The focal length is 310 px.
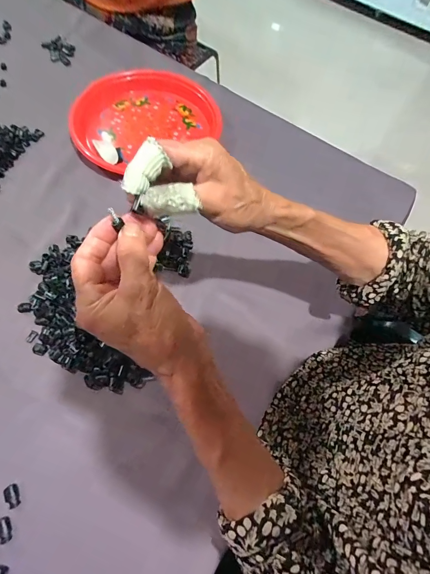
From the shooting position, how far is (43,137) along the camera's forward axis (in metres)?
0.517

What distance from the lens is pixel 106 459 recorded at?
0.332m

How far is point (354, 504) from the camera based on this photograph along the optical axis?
0.235 m

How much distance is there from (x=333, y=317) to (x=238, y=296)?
131 mm

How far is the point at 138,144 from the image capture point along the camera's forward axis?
20.65 inches

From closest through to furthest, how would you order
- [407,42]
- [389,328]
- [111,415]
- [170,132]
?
[111,415]
[389,328]
[170,132]
[407,42]

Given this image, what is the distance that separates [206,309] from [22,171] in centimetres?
36.3

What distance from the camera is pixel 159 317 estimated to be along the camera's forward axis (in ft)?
0.659

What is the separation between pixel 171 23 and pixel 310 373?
2.699ft

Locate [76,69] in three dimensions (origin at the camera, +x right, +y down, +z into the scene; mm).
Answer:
(-262, -412, 594)

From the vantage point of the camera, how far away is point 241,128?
1.798 ft

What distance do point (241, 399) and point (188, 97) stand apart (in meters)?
0.522

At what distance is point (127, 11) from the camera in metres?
0.677

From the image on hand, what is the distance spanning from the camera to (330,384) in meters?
0.371

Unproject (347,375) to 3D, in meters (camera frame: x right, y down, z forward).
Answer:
(0.161, 0.108, 0.381)

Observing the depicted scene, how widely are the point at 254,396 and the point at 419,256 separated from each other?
23.9 cm

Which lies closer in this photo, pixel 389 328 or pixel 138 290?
pixel 138 290

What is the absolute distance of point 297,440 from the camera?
0.333 metres

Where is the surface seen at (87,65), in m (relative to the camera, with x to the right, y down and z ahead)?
(-0.247, -0.427, 0.605)

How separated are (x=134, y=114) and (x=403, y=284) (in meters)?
0.507

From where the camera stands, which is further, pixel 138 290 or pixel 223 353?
pixel 223 353

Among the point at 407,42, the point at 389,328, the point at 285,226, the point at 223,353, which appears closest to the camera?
the point at 285,226

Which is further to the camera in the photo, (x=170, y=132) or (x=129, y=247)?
(x=170, y=132)
